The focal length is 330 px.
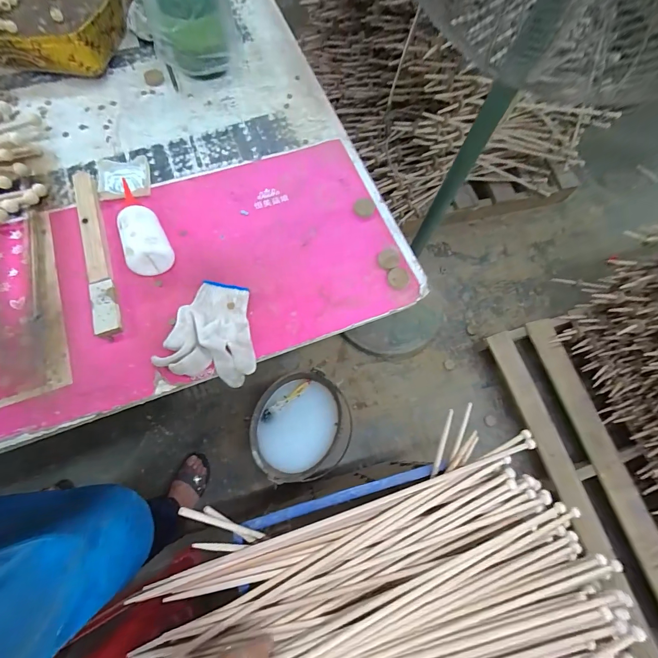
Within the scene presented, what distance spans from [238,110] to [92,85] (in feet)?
0.94

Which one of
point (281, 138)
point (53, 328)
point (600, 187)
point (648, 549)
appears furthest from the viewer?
point (600, 187)

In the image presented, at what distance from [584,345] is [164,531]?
1.34 m

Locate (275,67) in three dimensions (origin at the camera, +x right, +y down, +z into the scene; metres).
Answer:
(-0.109, -0.529, 0.677)

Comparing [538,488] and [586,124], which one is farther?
[586,124]

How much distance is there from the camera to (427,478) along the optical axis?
2.106 ft

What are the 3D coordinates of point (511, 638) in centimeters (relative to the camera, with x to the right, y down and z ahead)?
(28.6, 48.7, 52.6)

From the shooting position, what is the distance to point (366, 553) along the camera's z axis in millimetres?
590

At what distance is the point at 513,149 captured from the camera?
1191 mm

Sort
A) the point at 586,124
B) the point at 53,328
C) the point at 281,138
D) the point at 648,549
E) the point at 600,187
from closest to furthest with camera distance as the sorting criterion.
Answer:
the point at 53,328, the point at 281,138, the point at 648,549, the point at 586,124, the point at 600,187

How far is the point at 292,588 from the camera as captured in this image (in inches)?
22.08

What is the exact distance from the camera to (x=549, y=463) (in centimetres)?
100.2

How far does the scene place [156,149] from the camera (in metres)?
0.59

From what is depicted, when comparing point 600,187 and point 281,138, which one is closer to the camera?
point 281,138

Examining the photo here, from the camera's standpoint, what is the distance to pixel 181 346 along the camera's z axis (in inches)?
17.48

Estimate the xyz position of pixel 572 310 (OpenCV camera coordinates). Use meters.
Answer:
(0.813, -0.062, 1.118)

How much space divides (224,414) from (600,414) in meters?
1.16

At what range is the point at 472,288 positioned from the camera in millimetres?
1263

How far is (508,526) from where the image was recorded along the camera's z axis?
0.61m

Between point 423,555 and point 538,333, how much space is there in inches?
32.40

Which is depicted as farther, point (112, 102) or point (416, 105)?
point (416, 105)

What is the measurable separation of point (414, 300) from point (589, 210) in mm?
1396

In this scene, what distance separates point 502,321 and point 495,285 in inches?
5.71
